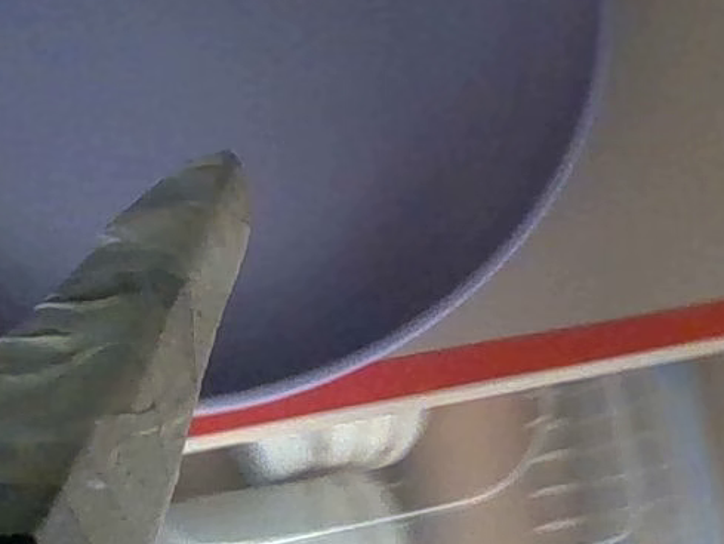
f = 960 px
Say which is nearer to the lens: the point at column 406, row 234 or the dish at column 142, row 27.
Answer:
the point at column 406, row 234
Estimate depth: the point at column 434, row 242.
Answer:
8.3 inches
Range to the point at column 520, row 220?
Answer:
7.9 inches
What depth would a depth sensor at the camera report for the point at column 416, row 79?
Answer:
9.1 inches
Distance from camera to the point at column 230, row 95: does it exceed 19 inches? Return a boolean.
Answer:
false
